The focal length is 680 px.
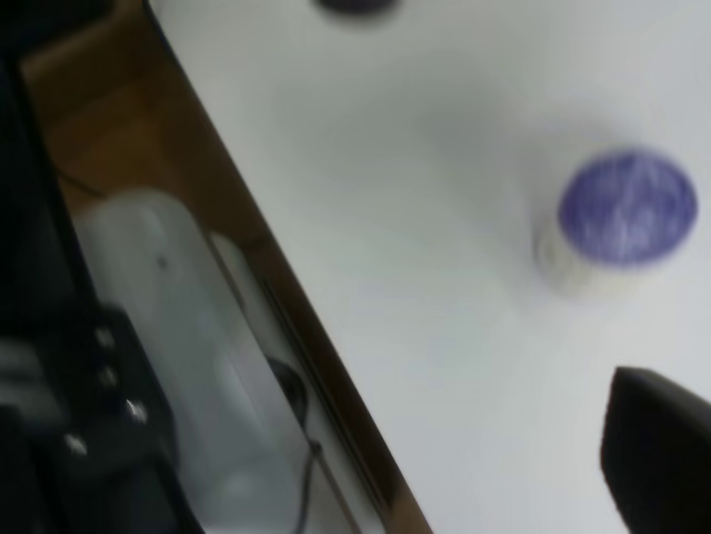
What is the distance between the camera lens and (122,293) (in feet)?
2.108

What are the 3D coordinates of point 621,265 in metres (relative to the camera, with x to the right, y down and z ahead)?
(0.123, -0.008, 0.326)

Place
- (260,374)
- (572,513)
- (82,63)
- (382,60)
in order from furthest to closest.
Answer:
(82,63) > (260,374) > (382,60) > (572,513)

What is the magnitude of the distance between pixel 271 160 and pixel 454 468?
0.772ft

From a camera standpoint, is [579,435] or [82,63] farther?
[82,63]

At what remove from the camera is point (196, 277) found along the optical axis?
644 mm

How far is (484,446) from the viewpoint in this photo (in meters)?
0.420

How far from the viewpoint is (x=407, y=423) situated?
428mm

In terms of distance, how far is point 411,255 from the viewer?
44.6 centimetres

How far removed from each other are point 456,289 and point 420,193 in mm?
69

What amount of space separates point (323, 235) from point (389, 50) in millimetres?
136

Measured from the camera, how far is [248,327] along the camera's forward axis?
2.096ft

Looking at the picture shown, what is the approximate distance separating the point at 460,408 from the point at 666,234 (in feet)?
0.546

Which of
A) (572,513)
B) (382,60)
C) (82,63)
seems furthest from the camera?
(82,63)

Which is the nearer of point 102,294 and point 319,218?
point 319,218

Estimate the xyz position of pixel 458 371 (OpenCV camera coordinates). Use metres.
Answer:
(0.061, 0.056, 0.430)

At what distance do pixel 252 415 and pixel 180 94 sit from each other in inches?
35.28

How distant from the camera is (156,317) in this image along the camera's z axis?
634mm

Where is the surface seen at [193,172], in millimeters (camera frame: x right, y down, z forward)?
(-316, -203, 1284)

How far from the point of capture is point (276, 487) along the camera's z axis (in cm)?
59.2

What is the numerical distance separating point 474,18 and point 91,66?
106.9cm

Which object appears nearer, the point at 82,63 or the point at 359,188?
the point at 359,188

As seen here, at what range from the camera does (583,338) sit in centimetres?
42.4
